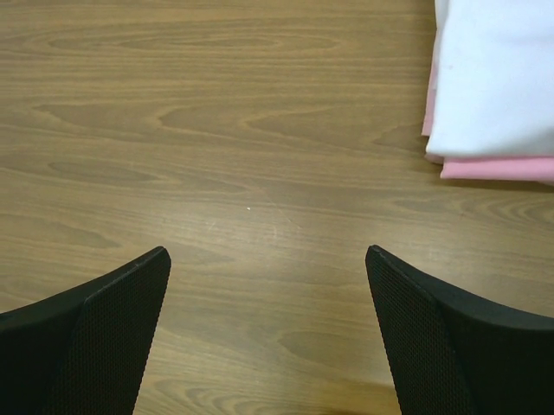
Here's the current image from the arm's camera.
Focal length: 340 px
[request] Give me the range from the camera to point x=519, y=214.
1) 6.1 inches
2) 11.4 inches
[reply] 2
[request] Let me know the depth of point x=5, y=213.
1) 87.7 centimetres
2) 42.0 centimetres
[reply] 2
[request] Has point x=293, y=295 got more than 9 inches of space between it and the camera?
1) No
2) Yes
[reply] 2
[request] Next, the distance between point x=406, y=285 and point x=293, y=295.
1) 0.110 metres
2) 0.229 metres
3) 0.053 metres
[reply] 2
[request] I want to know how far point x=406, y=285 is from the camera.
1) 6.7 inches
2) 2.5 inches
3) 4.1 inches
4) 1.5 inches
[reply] 3
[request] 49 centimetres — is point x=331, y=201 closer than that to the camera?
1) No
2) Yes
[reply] 2
